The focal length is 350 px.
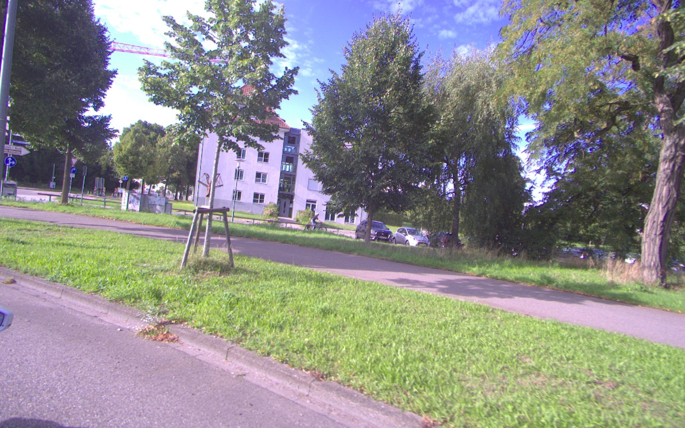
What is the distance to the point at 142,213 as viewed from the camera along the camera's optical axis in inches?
762

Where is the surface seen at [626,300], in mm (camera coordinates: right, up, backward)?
(7130, -1866, -8887)

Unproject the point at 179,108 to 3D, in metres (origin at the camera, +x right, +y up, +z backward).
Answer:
(-3.05, 2.05, -6.52)

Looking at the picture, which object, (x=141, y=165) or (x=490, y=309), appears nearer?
(x=490, y=309)

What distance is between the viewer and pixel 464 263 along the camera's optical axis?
12.0 m

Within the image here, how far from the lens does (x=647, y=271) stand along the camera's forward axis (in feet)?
38.1

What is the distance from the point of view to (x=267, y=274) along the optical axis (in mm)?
7405

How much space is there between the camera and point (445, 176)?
18357 mm

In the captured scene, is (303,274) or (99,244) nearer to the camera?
(303,274)

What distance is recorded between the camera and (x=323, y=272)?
847cm

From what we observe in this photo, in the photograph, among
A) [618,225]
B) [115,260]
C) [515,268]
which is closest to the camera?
[115,260]

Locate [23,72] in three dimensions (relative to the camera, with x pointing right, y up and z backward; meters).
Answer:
(-8.82, 3.99, -9.68)

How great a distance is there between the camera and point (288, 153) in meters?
48.7

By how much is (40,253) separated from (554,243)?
68.9ft

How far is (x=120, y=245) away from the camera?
8810 millimetres

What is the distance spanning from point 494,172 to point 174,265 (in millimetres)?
15195

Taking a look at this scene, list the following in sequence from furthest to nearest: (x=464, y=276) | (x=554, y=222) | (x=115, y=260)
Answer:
(x=554, y=222), (x=464, y=276), (x=115, y=260)

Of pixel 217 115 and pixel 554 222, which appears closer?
pixel 217 115

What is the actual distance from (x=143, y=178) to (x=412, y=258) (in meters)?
56.9

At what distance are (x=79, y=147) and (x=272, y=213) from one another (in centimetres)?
1940

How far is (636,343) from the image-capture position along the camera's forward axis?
17.6 feet

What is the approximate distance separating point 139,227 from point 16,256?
8946 millimetres

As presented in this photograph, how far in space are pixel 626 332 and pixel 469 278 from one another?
13.6ft
